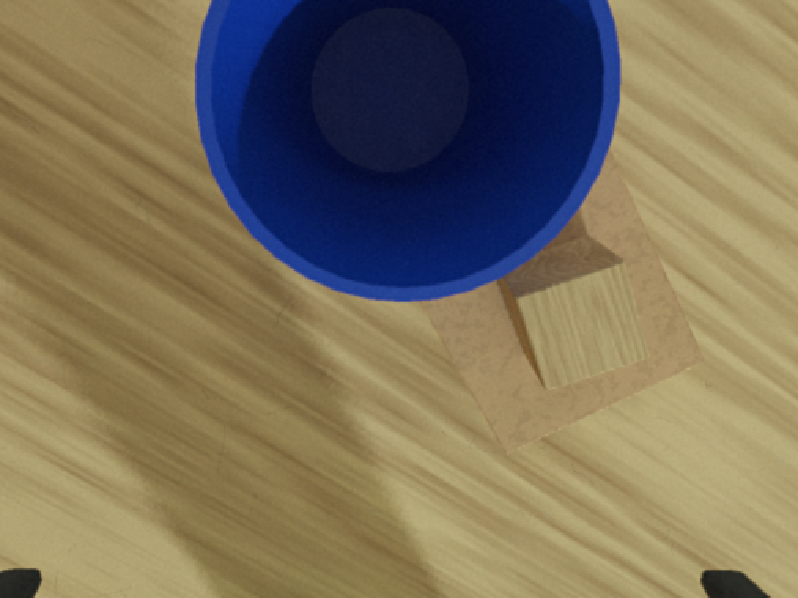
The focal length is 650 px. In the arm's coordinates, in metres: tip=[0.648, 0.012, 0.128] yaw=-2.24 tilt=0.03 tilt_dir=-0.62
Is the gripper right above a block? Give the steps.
Block: at (575, 312)
Spot straight below the gripper: (366, 312)
Error right in the image: about 0.055 m
Error up in the image: about 0.018 m
Image right, in the arm's axes = (cos(yaw), sin(yaw)) = (cos(-2.24), sin(-2.24)) = (-0.620, -0.784)
Image up, in the arm's axes = (-sin(yaw), cos(yaw)) = (0.784, -0.620)
Move = error right * image right + error up * image up = 0.055 * (-0.620, -0.784) + 0.018 * (0.784, -0.620) = (-0.020, -0.054) m
New position = tip + move = (0.648, 0.012) + (-0.020, -0.054) = (0.628, -0.042) m
Distance to move = sqrt((-0.020)^2 + (-0.054)^2) = 0.058 m
Lined up (within 0.02 m)? 0.058 >= 0.02, so no
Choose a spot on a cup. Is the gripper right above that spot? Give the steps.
Cup: at (408, 90)
Spot straight below the gripper: (366, 312)
Error right in the image: about 0.014 m
Error up in the image: about 0.073 m
Image right, in the arm's axes = (cos(yaw), sin(yaw)) = (cos(-2.24), sin(-2.24)) = (-0.620, -0.784)
Image up, in the arm's axes = (-sin(yaw), cos(yaw)) = (0.784, -0.620)
Move = error right * image right + error up * image up = 0.014 * (-0.620, -0.784) + 0.073 * (0.784, -0.620) = (0.049, -0.056) m
New position = tip + move = (0.648, 0.012) + (0.049, -0.056) = (0.697, -0.044) m
Distance to move = sqrt(0.049^2 + (-0.056)^2) = 0.074 m
Lined up (within 0.02 m)? 0.074 >= 0.02, so no
